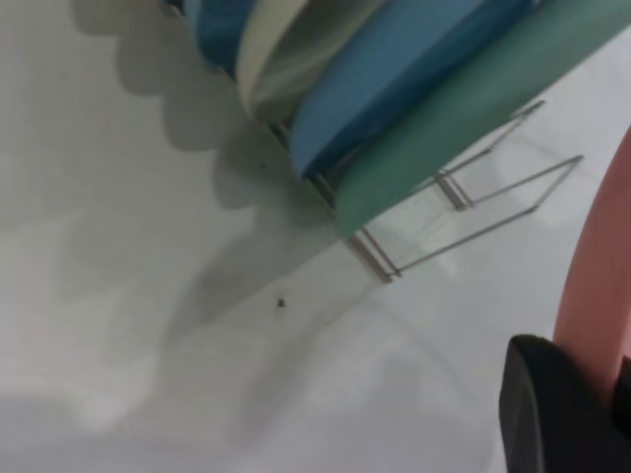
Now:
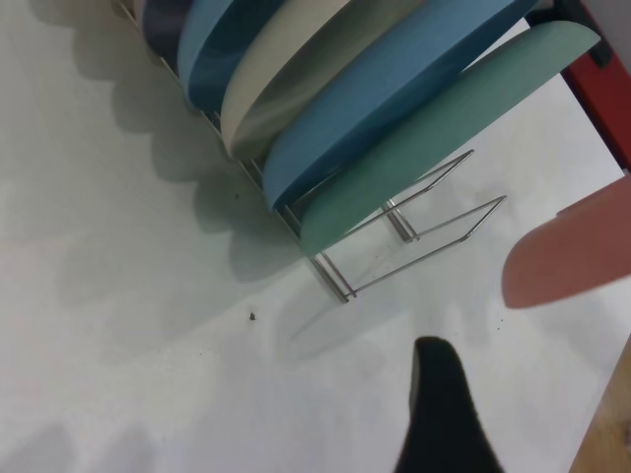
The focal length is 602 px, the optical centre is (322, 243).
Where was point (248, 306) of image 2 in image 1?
[276, 292]
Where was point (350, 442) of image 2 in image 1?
[394, 443]
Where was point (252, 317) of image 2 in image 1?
[281, 304]
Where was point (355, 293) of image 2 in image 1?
[400, 272]
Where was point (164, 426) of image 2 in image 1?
[179, 429]
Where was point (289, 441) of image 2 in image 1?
[323, 444]
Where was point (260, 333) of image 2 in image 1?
[290, 322]
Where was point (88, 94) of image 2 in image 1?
[88, 52]
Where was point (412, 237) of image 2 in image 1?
[466, 205]
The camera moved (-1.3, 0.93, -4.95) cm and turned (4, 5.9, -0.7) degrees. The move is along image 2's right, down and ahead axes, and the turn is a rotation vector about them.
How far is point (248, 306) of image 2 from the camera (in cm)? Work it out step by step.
In image 1: (276, 292)
Lens distortion: small
With the camera's turn undone = (276, 292) rotated by (-4, -5.9, 0.7) degrees = (211, 335)
Shift in x = 211 - 248 = -37 px
Pixels from centre = 211 - 322 = -111 px
Depth = (focal length · move right - pixels from centre · move ahead) / shift = (602 · (-1.3) - (-111) · (-4.95)) / (-37) = (-782.6 - 549.45) / (-37) = -1332.05 / (-37) = 36.0 cm
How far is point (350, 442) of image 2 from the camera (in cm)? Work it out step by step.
In image 1: (394, 443)
Lens distortion: small
With the camera's turn undone = (394, 443) rotated by (-4, -5.9, 0.7) degrees = (330, 490)
Shift in y = 490 - 442 = 48 px
Pixels from centre = 490 - 243 = 247 px
Depth = (focal length · move down - pixels from centre · move ahead) / shift = (602 · 0.93 - 247 · (-4.95)) / 48 = (559.86 - (-1222.65)) / 48 = 1782.51 / 48 = 37.1 cm
